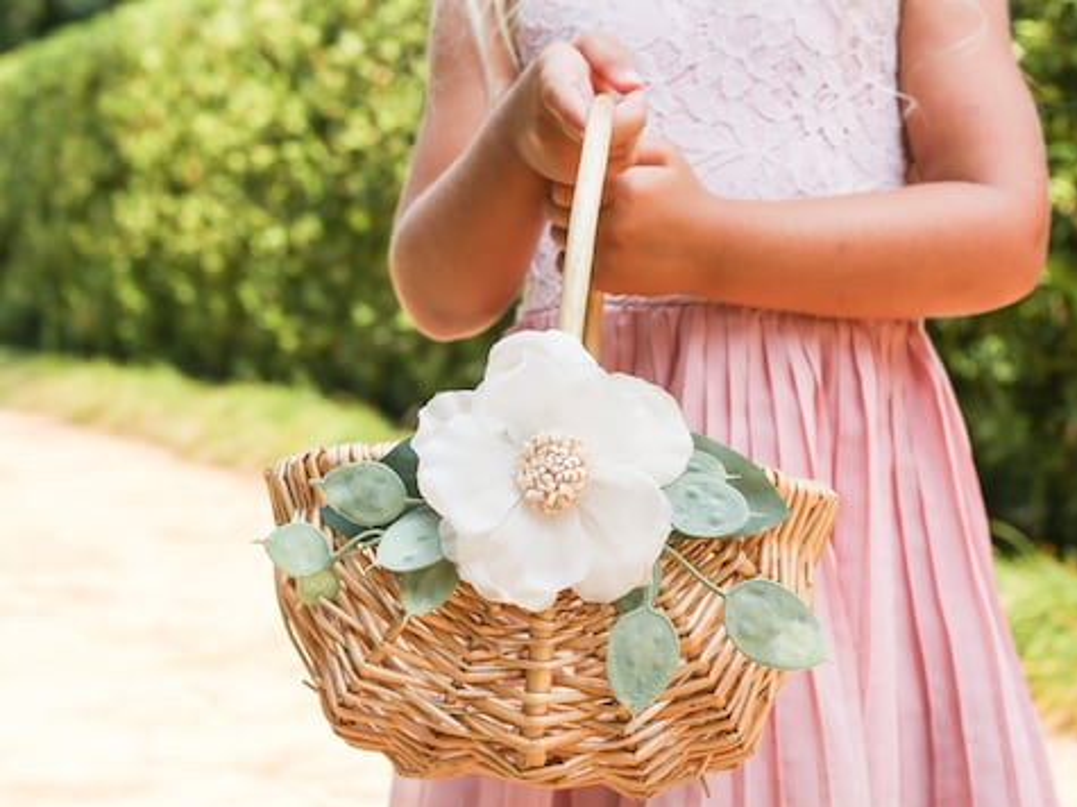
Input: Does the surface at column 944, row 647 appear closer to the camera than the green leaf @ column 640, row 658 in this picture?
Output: no
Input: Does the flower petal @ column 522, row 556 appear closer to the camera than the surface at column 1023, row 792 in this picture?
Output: yes
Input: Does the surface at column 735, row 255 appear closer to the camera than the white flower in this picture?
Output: no
